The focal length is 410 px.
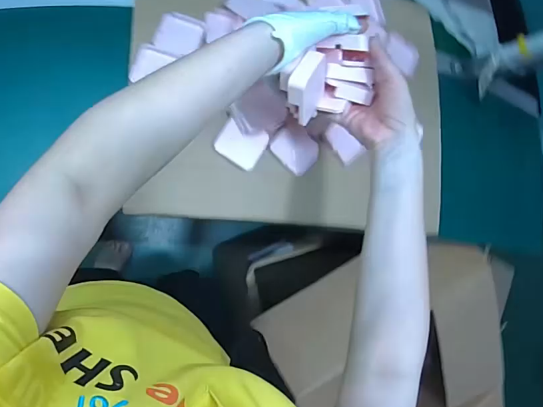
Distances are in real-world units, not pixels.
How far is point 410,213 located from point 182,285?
2.069 feet

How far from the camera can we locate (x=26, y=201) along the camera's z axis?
216mm

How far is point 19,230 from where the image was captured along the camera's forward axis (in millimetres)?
206

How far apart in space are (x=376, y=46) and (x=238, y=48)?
0.159 meters

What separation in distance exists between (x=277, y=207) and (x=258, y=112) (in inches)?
5.24

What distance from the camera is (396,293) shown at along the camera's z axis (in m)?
0.345

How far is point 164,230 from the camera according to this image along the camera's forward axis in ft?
4.094

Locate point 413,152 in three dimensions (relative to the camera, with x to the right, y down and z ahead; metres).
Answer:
(0.140, -0.052, 0.385)

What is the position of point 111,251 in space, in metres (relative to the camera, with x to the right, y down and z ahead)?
(-0.477, 0.139, 1.163)

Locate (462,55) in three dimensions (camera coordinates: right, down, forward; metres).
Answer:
(0.395, -0.302, 0.724)

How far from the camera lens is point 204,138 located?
52.8 centimetres

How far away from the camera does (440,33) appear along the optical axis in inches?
28.40

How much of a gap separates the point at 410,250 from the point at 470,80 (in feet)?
1.688

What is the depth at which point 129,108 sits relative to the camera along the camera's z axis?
265mm

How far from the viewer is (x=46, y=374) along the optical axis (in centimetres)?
16.4

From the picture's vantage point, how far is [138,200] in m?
0.508
